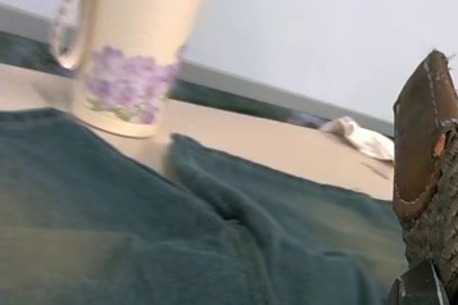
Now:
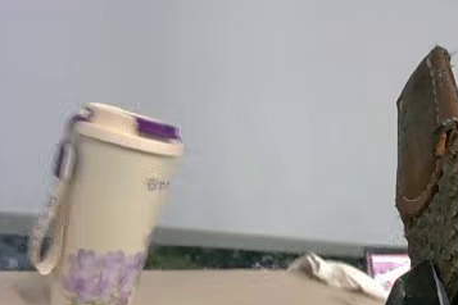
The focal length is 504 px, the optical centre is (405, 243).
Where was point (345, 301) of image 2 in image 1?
[376, 170]
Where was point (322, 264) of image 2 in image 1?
[356, 129]
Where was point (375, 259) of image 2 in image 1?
hidden
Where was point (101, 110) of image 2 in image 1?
out of view
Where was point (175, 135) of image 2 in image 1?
out of view
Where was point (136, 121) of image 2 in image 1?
out of view
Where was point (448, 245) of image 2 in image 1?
on the gripper
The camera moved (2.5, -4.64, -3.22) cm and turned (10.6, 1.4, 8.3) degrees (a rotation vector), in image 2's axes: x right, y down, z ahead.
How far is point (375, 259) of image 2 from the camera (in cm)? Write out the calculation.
In image 1: hidden, so can't triangulate
Depth by eye ~ 88.4 cm
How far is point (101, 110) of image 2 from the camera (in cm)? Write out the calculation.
In image 1: out of view, so can't triangulate
Depth by eye ~ 37.3 cm
